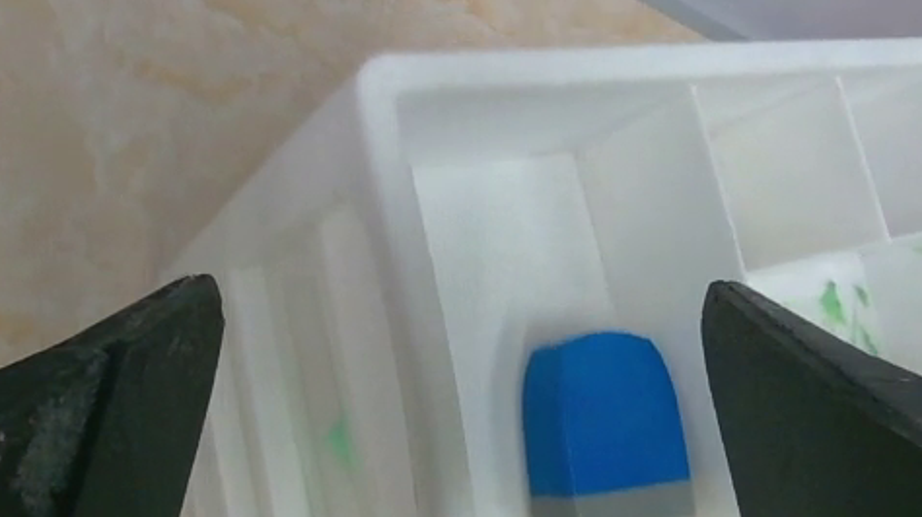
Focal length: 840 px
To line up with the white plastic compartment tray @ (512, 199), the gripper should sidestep right.
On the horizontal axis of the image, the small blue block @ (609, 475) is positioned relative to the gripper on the right.
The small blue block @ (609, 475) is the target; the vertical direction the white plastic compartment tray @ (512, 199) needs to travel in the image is down.
